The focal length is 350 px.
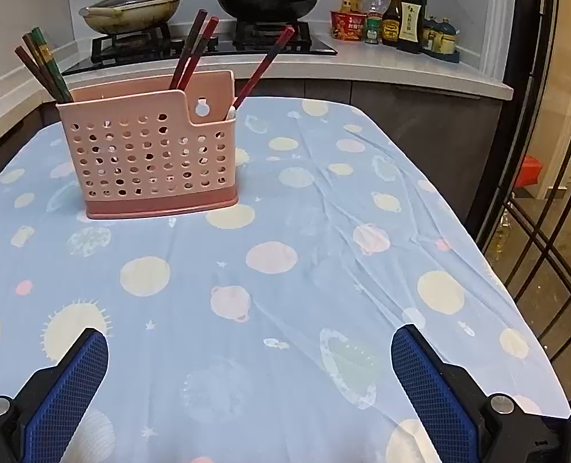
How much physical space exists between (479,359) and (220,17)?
1336 millimetres

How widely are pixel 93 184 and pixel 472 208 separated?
1.19m

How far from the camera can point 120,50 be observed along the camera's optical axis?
0.88 metres

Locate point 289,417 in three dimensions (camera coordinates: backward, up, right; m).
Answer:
(-0.218, -0.127, 0.005)

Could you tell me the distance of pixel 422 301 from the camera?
30.8 cm

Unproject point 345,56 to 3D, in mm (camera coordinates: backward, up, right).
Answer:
(-849, 464, 167)

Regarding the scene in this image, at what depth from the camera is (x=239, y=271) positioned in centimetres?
32.2

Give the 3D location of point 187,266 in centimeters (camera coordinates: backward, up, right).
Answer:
(-32.2, -3.3, -9.1)

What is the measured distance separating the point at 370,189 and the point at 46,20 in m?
1.19

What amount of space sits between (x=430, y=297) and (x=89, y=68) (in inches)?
37.21

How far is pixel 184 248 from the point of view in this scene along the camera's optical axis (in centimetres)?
34.0

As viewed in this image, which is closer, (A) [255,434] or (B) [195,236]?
(A) [255,434]

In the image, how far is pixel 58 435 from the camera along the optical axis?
2.36 inches

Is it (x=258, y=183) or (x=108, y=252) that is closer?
(x=108, y=252)

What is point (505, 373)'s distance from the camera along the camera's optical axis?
0.804ft

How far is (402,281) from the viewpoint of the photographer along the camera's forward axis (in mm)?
325

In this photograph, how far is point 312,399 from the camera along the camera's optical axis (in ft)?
0.75

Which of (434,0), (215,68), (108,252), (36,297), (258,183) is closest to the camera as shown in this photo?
(36,297)

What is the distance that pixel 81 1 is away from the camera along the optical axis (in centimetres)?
98.0

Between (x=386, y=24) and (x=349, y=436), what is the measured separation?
125.8cm

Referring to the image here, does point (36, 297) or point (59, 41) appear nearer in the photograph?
point (36, 297)

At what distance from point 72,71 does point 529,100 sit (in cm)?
131.7

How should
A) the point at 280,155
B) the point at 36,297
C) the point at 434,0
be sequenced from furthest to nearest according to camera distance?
the point at 434,0 > the point at 280,155 > the point at 36,297
